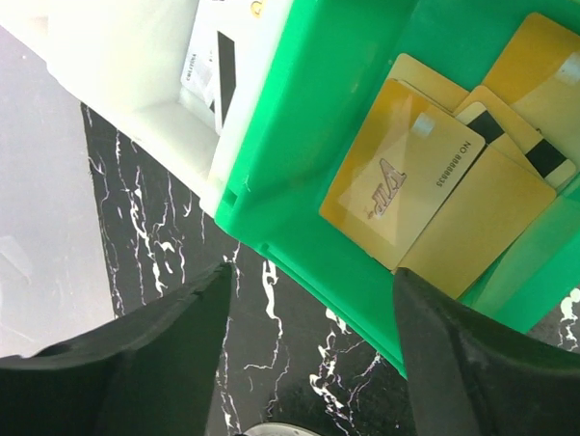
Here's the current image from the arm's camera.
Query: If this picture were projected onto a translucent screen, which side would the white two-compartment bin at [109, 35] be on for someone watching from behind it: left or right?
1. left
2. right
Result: 2
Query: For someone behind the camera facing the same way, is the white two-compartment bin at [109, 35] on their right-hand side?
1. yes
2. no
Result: 2
